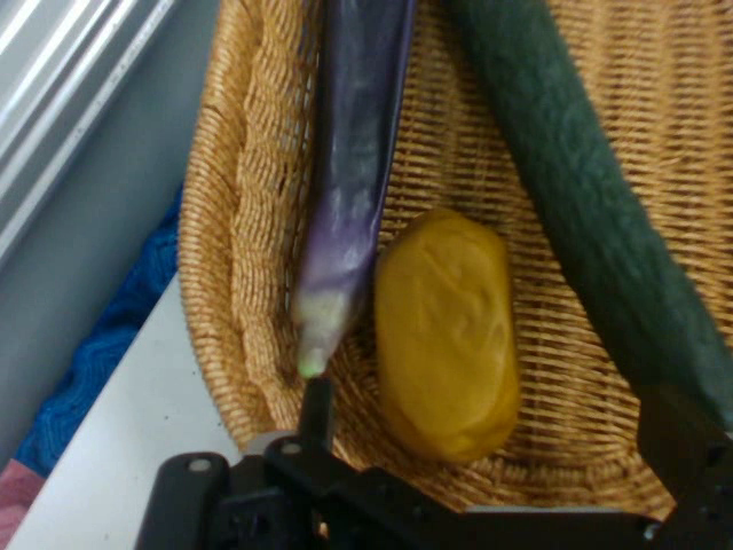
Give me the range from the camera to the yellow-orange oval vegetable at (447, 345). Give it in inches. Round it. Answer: About 10 inches.
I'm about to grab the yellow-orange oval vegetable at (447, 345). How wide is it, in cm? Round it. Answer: About 5 centimeters across.
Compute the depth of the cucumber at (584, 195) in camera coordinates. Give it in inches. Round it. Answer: It's about 9 inches away.
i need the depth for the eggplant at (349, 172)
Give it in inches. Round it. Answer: That's 11 inches.
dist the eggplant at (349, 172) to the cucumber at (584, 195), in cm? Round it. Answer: I get 9 centimeters.
